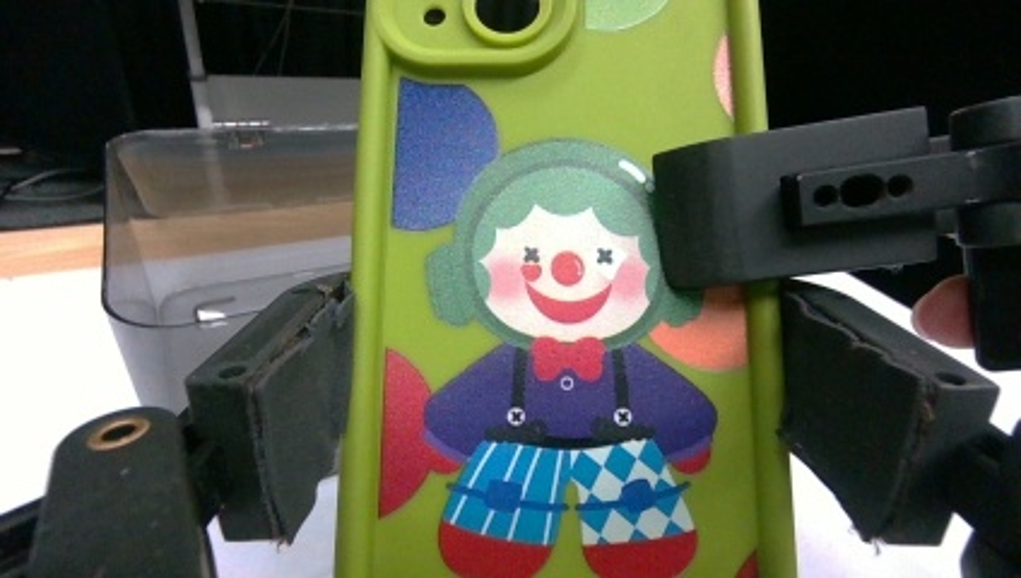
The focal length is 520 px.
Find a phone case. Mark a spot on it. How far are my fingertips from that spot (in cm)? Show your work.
Where the fingertips would meet: at (555, 324), depth: about 11.4 cm
Phone case: at (564, 451), depth: about 8.0 cm
Forward = object depth - fingertip depth = 8.0 - 11.4 = -3.4 cm
Right of the fingertips: about -0.1 cm
Down from the fingertips: about 1.7 cm
Distance = sqrt(forward^2 + right^2 + down^2) = sqrt((-3.4)^2 + (-0.1)^2 + 1.7^2) = 3.8 cm
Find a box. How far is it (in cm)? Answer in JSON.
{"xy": [227, 198], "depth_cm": 31.3}
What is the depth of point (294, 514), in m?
0.067
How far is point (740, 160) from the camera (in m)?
0.081
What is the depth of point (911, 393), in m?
0.059
